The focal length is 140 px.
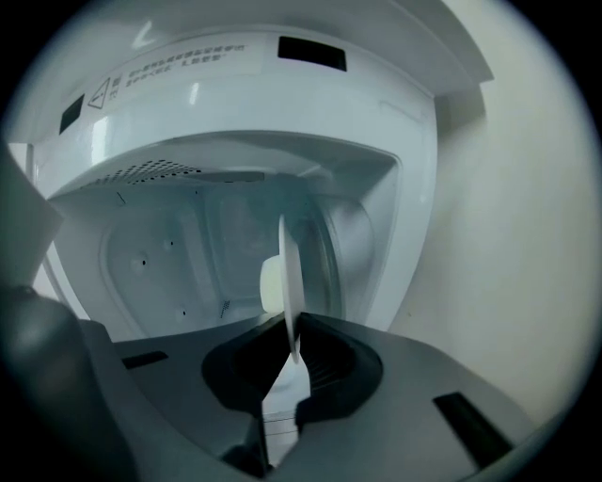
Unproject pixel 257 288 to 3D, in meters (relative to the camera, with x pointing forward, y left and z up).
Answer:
(0.326, 0.105, -0.114)

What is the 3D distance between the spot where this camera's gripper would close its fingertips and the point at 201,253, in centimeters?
23.7

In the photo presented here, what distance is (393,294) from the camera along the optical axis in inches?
3.12

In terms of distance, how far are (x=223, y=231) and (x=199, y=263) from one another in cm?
7.9

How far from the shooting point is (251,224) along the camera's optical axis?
10.71 inches

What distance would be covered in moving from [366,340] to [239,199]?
27.4cm

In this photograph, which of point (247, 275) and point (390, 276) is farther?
point (247, 275)

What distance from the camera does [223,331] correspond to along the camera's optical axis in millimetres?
66

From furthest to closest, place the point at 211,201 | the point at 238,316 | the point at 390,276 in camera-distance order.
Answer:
1. the point at 238,316
2. the point at 211,201
3. the point at 390,276

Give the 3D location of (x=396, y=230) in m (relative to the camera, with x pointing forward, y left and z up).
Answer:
(0.062, -0.047, 0.005)

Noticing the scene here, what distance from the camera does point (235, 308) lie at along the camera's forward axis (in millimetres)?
312

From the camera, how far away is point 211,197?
0.775 feet

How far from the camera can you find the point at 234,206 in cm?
25.4

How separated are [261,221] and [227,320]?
0.24 meters

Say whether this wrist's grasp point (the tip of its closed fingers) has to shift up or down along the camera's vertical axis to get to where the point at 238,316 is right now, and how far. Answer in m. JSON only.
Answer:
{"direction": "down", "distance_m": 0.126}

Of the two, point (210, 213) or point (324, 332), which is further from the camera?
point (210, 213)

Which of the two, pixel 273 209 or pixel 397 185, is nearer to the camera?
pixel 397 185

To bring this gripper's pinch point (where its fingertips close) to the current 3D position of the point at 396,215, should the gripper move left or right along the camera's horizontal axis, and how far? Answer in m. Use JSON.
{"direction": "right", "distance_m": 0.052}

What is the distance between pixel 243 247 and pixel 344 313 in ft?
0.79

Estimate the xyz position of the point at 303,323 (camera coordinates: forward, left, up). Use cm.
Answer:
(9.6, -0.2, -6.1)

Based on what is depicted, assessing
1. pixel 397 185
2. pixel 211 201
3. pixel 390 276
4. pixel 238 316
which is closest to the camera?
pixel 397 185

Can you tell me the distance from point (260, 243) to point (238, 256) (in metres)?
0.06

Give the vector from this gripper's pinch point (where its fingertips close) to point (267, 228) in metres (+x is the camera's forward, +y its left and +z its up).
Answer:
(0.172, 0.059, 0.079)

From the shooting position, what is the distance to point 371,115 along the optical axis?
36 mm

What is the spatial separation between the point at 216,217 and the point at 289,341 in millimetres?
253

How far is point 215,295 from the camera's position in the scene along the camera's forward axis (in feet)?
0.94

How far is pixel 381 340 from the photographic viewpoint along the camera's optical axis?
0.06 m
